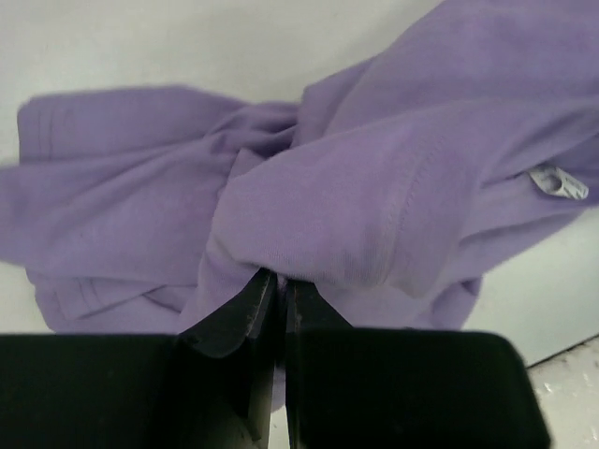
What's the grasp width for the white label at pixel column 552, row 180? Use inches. ~0.6 inches
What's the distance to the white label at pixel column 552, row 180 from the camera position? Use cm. ~18.9 centimeters
